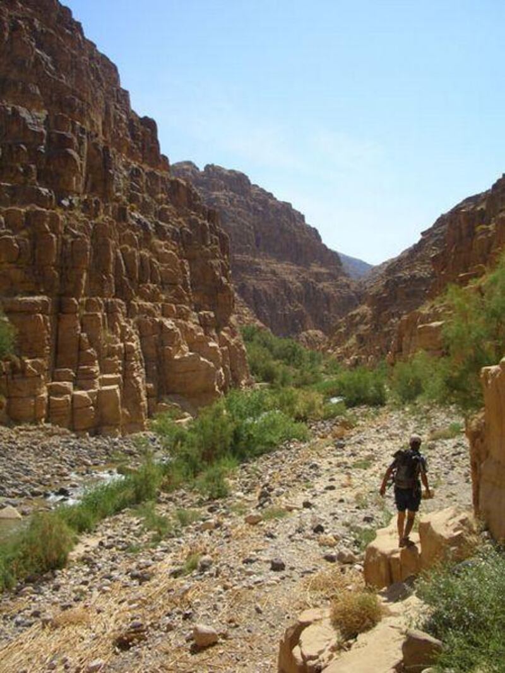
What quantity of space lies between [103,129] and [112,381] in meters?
21.3

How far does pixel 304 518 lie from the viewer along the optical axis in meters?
12.3

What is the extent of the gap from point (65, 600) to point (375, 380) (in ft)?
88.5

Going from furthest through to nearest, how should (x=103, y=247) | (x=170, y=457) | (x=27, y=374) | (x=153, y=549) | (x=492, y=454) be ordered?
(x=103, y=247) > (x=27, y=374) > (x=170, y=457) > (x=153, y=549) > (x=492, y=454)

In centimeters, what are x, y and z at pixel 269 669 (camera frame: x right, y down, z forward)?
(19, 373, 688)

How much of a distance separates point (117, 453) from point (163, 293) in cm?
1405

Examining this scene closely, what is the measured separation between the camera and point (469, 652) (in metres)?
4.47

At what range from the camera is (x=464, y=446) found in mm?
16969

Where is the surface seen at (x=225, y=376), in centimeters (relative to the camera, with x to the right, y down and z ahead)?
(-178, 266, 4078)

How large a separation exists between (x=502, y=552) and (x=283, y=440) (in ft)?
58.9

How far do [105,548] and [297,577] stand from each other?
17.0 feet

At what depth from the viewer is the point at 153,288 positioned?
36469mm

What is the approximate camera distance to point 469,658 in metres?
4.46

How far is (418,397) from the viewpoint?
2631cm

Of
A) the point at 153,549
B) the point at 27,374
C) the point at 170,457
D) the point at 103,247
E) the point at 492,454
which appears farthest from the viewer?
the point at 103,247

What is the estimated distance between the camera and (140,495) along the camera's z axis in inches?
663

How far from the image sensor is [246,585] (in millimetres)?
9172

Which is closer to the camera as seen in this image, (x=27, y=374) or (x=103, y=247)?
(x=27, y=374)

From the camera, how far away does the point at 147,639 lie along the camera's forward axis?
8.24m

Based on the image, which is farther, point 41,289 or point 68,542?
point 41,289

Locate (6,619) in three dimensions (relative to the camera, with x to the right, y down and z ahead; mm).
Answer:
(-3923, 4507, 9805)

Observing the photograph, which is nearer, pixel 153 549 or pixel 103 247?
pixel 153 549

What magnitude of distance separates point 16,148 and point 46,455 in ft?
56.0
